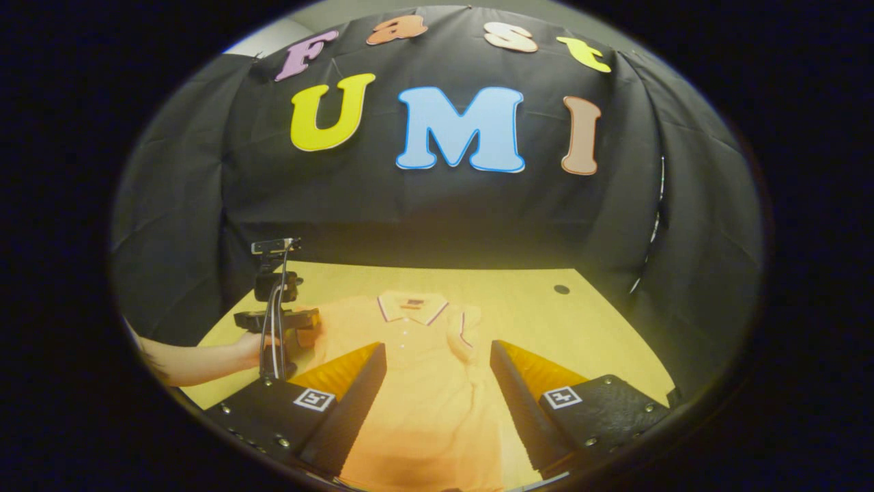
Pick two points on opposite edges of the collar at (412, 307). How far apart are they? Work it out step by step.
Real span ≈ 15.4 cm
Endpoints: (379, 305), (442, 310)
Span in pixels = √((442 − 379)² + (310 − 305)²) = 63 px
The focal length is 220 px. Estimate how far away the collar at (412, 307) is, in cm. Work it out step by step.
Depth = focal length × real span ÷ span in pixels = 220 × 15.4 ÷ 63 = 53.8 cm
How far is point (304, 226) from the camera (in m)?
0.620
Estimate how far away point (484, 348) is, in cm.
39.9
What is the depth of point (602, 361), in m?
0.318
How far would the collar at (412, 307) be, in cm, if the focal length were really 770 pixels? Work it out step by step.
Depth = focal length × real span ÷ span in pixels = 770 × 15.4 ÷ 63 = 188.2 cm
